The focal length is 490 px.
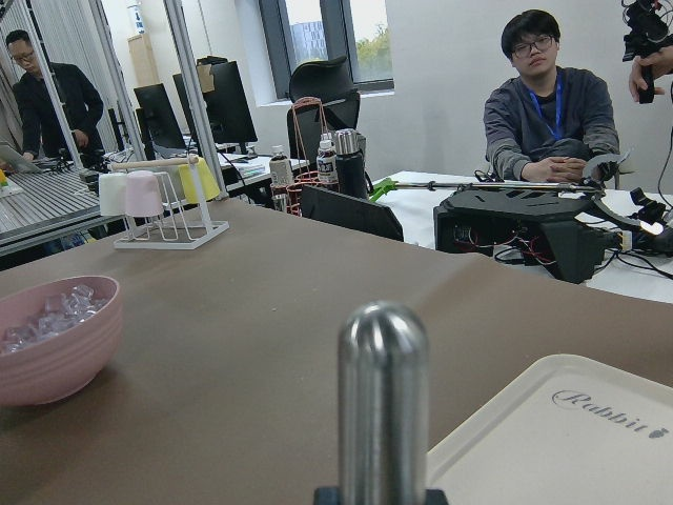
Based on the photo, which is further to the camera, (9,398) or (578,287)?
(578,287)

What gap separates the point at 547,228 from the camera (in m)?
0.78

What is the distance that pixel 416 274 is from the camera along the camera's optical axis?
710 mm

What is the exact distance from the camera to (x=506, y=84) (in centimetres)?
194.0

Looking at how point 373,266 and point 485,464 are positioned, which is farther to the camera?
point 373,266

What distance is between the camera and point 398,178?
1.67 m

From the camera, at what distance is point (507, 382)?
46.4 cm

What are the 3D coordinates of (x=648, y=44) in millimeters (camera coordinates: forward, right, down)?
(1064, 683, -454)

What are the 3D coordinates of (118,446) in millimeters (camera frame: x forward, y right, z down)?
(467, -211, 188)

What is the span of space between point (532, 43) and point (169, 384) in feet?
5.88

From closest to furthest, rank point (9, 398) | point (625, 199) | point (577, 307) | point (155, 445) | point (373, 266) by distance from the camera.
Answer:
point (155, 445) < point (9, 398) < point (577, 307) < point (373, 266) < point (625, 199)

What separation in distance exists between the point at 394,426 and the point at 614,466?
339mm

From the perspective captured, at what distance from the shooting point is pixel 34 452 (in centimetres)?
47.7

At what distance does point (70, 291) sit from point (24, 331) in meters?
0.07

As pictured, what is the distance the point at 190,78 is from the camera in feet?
4.08

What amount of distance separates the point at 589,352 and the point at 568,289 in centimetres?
13.3

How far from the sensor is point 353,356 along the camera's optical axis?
107 mm

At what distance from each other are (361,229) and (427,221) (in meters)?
0.30

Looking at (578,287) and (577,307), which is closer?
(577,307)

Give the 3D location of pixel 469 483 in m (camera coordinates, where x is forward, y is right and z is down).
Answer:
(0.365, 0.099, 0.174)

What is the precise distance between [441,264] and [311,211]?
497 millimetres

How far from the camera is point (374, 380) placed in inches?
4.08

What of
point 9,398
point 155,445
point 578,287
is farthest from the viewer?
point 578,287
